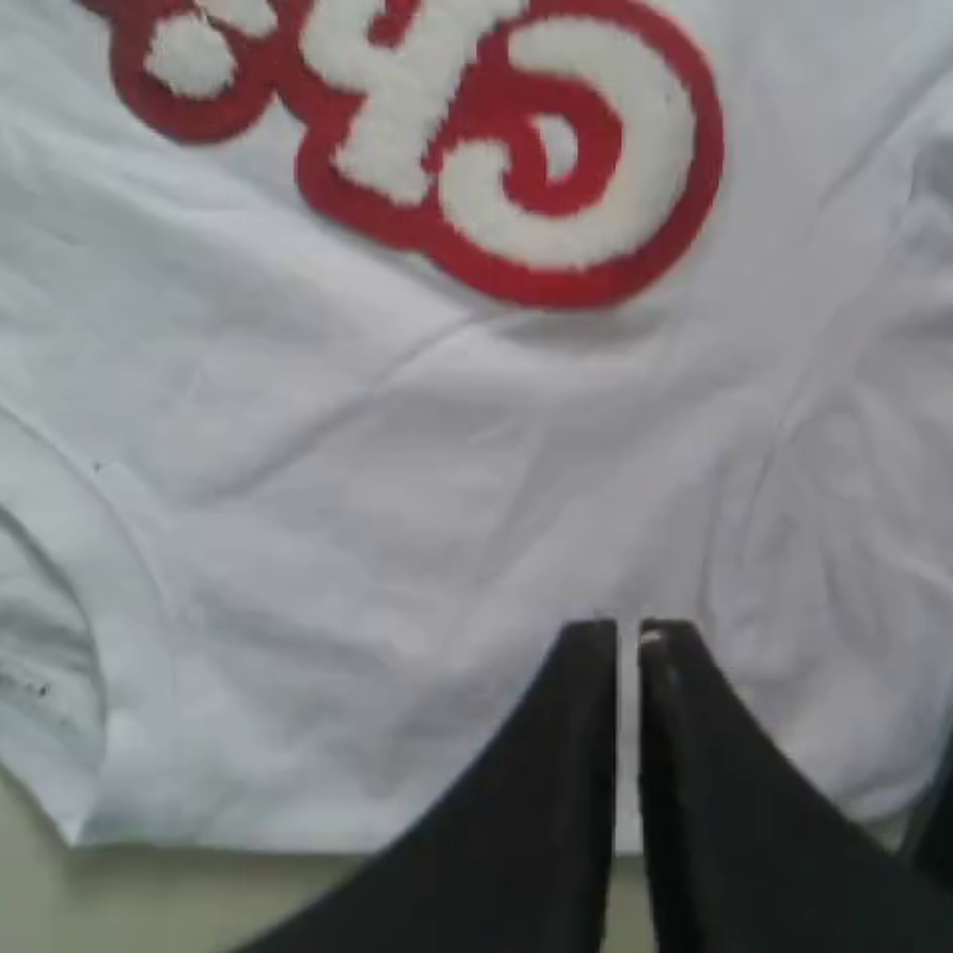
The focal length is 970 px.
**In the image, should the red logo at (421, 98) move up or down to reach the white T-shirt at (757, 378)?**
Down

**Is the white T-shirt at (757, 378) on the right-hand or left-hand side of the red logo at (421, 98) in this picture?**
Right

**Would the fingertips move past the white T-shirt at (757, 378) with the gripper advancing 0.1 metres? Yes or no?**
No

